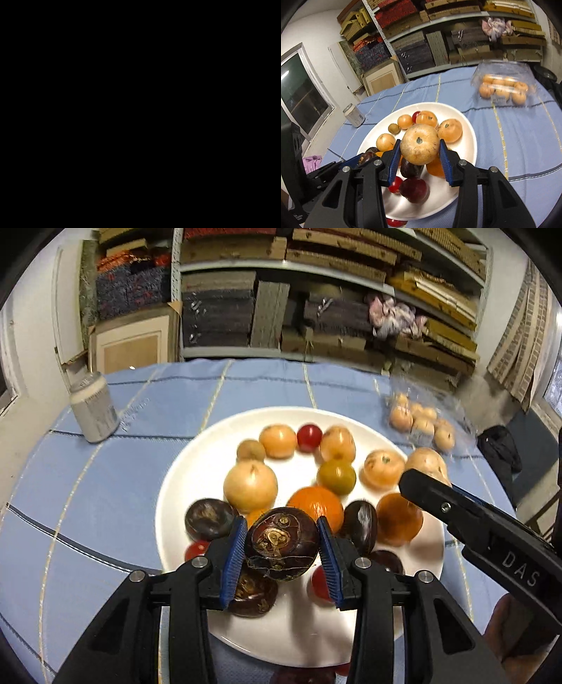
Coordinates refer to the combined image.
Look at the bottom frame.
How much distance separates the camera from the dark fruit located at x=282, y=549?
10.1 centimetres
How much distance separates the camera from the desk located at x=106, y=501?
17.4 centimetres
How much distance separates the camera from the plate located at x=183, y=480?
17.3 centimetres
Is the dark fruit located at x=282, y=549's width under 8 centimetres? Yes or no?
Yes
